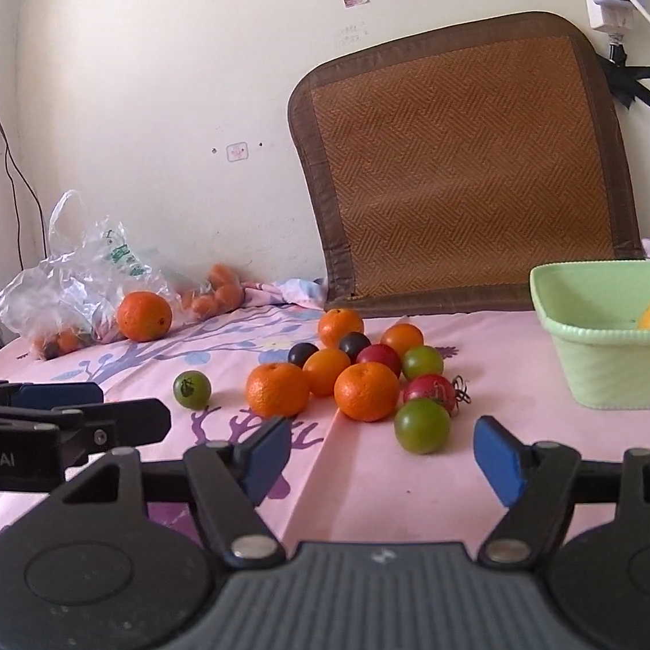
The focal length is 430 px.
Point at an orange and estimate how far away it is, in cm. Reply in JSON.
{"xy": [366, 391], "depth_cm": 23.9}
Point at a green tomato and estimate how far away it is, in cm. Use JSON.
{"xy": [423, 422], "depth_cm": 20.4}
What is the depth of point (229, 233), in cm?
58.1
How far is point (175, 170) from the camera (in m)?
0.565
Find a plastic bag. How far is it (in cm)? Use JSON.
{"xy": [62, 303], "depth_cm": 48.5}
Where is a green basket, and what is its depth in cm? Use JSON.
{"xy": [615, 365], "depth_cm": 19.5}
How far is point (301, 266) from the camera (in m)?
0.575
